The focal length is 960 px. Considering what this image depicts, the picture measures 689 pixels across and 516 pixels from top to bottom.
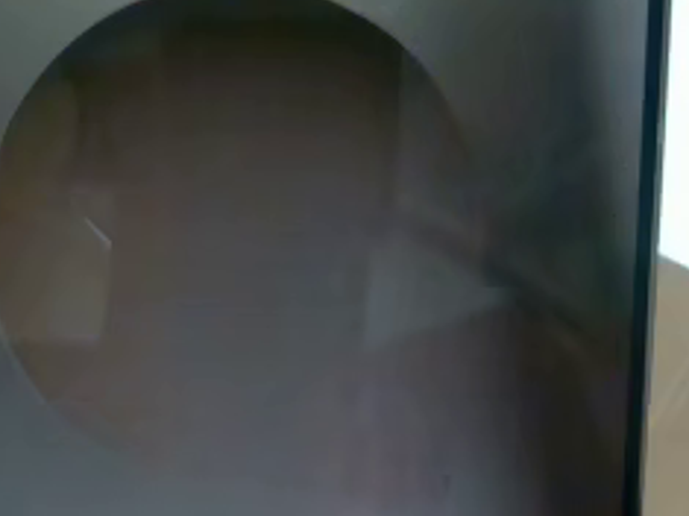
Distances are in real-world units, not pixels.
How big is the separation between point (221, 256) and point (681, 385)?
0.919m

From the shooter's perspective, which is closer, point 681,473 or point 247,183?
point 247,183

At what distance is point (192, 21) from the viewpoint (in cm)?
8.3

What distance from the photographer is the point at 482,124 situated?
0.088m

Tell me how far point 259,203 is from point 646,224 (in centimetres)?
3.7

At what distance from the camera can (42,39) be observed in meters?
0.081

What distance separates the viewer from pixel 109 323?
0.283 ft

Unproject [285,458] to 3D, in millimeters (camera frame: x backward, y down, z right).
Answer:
(-91, 19, -6)

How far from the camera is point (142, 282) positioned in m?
0.086

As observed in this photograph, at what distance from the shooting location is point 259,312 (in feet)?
0.290

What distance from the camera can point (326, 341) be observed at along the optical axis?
9.0cm

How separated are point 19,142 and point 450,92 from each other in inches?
1.53

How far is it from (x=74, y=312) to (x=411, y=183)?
33mm

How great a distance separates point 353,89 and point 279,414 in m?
0.031

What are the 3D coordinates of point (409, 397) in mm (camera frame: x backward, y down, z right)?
(-92, 13, 6)

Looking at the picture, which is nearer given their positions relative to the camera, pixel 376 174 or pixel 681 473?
pixel 376 174

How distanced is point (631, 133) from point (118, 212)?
48mm

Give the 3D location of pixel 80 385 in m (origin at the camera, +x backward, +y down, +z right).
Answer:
(-0.087, 0.012, -0.025)

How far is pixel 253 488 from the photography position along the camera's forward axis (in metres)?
0.091

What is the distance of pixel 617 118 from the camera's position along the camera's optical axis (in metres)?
0.091
